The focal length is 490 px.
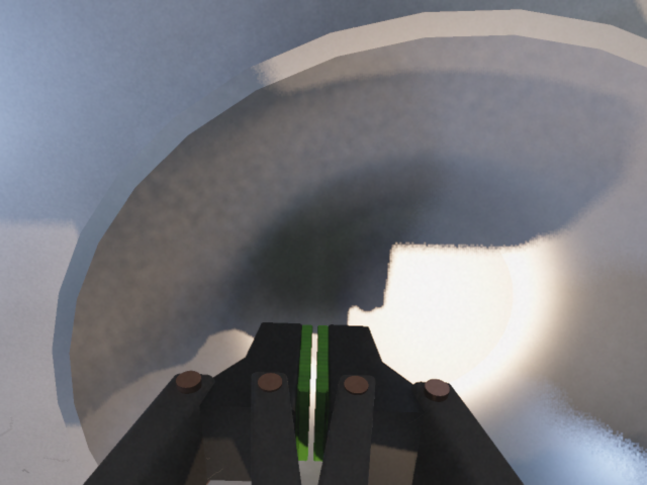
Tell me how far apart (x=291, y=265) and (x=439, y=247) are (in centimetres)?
3.6

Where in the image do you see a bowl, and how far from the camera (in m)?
(395, 229), 0.117 m

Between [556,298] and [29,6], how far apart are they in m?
0.137

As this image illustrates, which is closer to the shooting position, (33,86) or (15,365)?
(33,86)

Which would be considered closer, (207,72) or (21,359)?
(207,72)

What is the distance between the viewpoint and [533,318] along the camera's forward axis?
0.127 metres

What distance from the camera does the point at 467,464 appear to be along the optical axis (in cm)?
7.7

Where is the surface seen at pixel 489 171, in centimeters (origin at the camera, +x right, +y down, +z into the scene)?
(3.7, -1.6, 10.7)

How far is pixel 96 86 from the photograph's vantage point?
10.6 cm

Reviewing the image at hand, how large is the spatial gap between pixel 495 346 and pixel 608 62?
0.083 metres

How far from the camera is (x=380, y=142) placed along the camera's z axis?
10.1 cm

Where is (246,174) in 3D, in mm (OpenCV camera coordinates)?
(-15, -13, 96)

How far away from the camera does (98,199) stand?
117 millimetres

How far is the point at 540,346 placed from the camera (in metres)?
0.130

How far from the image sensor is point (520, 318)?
0.418ft

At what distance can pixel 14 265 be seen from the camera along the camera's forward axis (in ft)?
0.410
